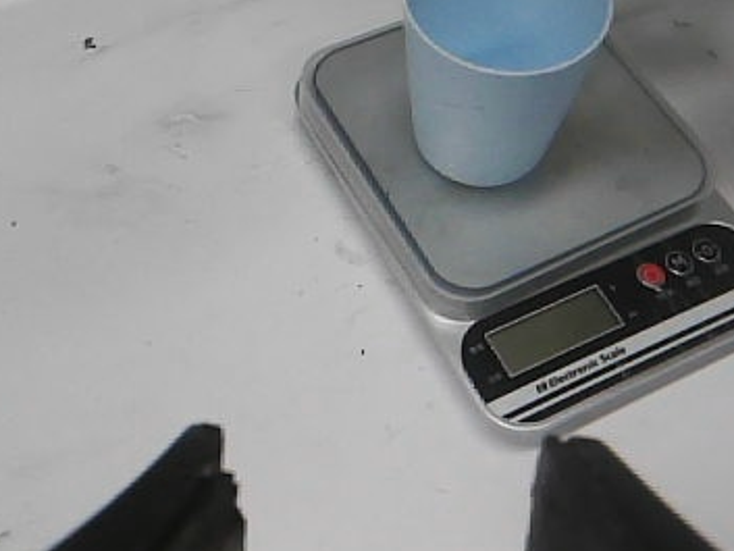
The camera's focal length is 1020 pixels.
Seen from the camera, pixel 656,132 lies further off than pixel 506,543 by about 6 cm.
